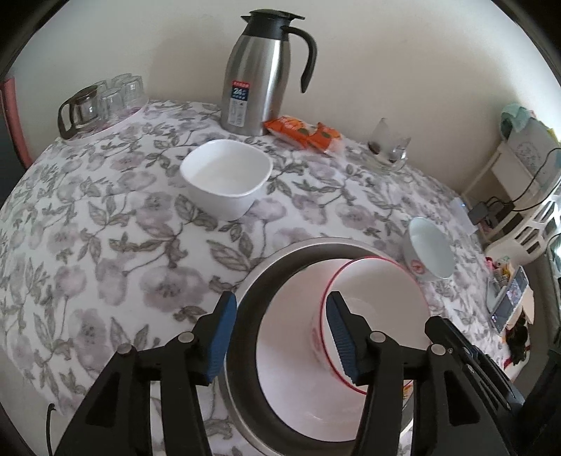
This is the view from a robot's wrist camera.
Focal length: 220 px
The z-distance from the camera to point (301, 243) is 20.6 centimeters.
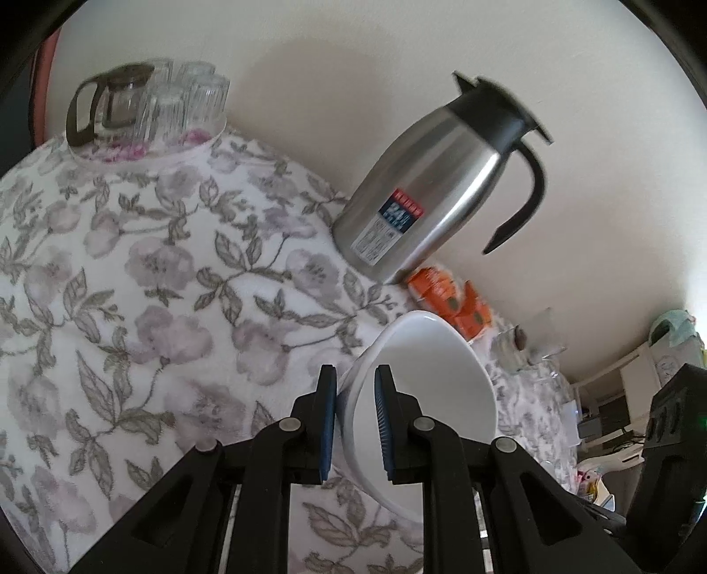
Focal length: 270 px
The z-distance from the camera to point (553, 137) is 26.5 centimeters.
